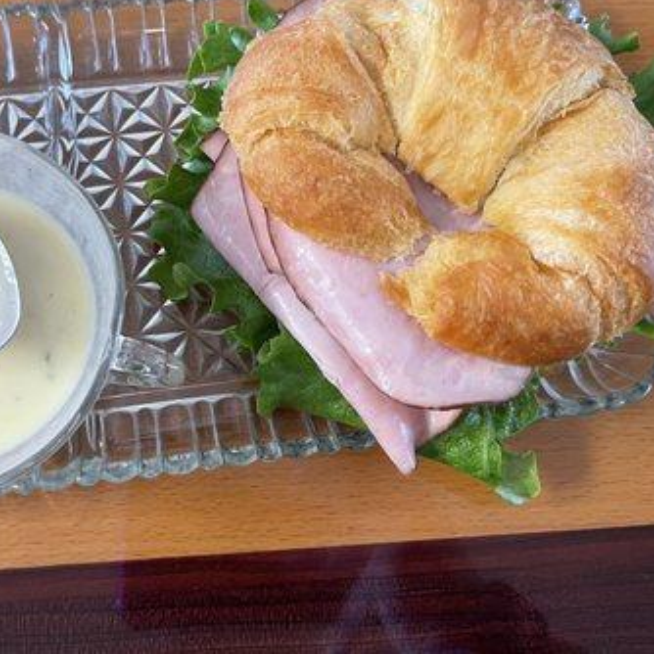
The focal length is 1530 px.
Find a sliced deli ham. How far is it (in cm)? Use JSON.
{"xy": [302, 324], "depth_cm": 41.2}
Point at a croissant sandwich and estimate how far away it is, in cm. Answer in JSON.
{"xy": [431, 198], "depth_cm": 41.0}
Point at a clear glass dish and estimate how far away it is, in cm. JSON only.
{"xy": [114, 155], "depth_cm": 45.8}
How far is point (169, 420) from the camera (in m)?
0.42
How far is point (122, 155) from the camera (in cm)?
45.8
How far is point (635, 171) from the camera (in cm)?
38.5
